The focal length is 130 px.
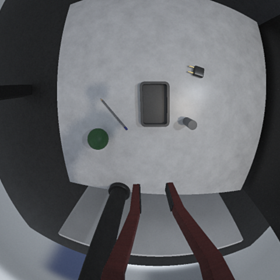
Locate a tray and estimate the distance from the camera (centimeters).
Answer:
(154, 103), 36.5 centimeters

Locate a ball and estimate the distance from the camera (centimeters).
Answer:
(98, 139), 34.9 centimeters

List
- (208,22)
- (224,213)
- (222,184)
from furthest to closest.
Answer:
(224,213)
(222,184)
(208,22)

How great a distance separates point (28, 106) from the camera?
47.14 inches

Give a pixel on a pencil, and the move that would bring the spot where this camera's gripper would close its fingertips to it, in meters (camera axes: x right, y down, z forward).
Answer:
(114, 114), offset (-0.093, -0.122, 0.274)

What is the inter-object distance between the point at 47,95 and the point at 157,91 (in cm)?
144.6

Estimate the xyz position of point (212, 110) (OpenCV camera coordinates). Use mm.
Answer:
(236, -96, 356)

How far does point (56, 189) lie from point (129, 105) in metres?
2.00

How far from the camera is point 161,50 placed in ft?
1.02

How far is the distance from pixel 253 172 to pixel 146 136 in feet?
1.80

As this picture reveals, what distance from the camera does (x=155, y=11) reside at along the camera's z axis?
0.26 meters

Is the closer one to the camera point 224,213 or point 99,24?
point 99,24

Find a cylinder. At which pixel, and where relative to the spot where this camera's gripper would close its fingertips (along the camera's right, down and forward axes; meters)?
(189, 123), offset (0.122, -0.087, 0.209)

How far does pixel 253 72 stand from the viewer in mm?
286

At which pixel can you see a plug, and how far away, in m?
[197,71], 0.307 m

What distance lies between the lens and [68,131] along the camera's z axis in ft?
1.38

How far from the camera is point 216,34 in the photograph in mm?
266

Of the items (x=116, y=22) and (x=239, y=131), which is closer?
(x=116, y=22)

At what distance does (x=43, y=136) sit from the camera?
1.31 metres

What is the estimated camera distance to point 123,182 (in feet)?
1.54

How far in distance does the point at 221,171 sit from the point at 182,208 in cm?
46.3

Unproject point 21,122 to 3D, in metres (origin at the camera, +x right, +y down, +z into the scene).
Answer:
(-1.808, -0.273, 1.283)
